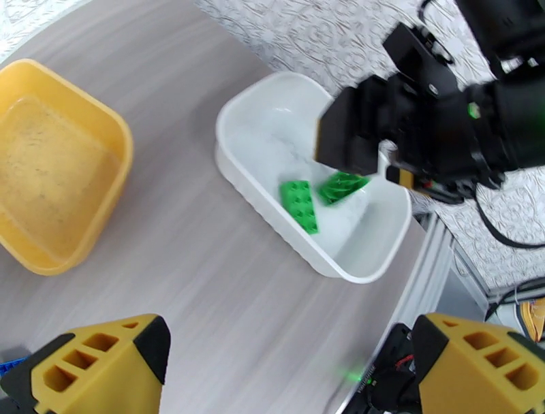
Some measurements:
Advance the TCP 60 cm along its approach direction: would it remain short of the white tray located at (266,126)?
nope
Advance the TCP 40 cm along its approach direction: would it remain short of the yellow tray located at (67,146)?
nope
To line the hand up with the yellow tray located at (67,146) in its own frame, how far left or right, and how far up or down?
Shift 0.236 m to the left and 0.028 m up.
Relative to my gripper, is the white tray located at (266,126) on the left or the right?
Looks like left.
